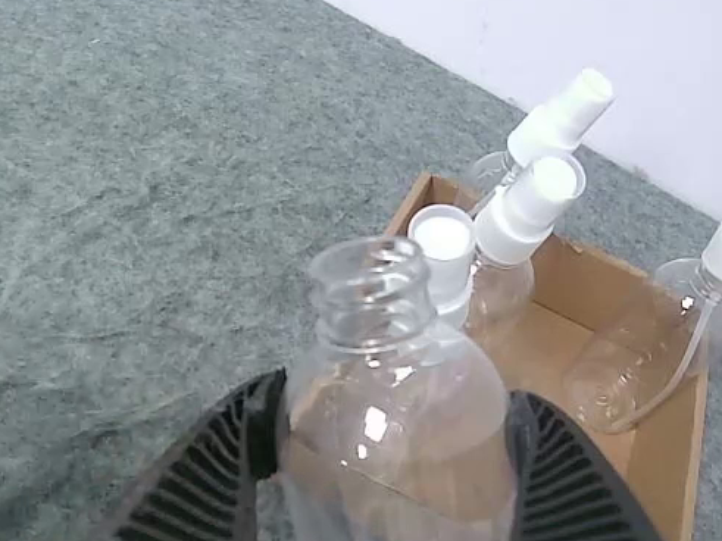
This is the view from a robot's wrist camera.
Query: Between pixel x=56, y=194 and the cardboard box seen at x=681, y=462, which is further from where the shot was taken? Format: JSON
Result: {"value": "pixel x=56, y=194"}
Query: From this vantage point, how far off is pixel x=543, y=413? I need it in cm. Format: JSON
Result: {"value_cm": 11.9}
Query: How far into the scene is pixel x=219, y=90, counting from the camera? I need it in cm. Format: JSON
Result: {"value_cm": 39.4}
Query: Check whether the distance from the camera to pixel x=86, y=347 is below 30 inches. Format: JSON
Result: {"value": true}
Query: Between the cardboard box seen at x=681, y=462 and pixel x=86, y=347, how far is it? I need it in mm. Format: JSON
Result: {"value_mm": 244}
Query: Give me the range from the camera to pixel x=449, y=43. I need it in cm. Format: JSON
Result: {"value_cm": 45.0}
